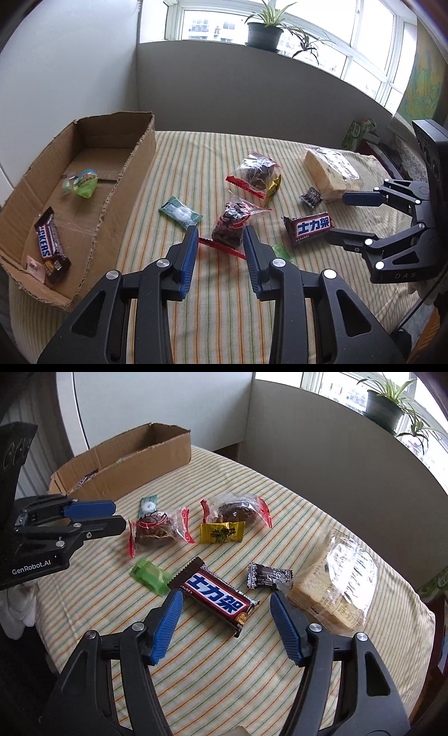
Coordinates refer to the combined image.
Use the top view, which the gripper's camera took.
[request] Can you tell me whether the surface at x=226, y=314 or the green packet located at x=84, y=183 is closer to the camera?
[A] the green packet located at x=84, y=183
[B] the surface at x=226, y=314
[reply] [B]
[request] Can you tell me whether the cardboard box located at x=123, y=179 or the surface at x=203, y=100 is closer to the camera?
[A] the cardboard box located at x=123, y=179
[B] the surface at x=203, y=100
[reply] [A]
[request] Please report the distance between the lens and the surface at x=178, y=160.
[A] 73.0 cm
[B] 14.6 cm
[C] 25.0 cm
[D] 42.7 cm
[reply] [C]
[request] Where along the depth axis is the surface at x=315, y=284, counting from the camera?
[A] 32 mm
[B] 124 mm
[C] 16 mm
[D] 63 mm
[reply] [D]
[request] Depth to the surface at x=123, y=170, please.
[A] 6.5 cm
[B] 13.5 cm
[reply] [B]
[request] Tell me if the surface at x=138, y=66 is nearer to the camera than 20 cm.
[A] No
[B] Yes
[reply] [A]
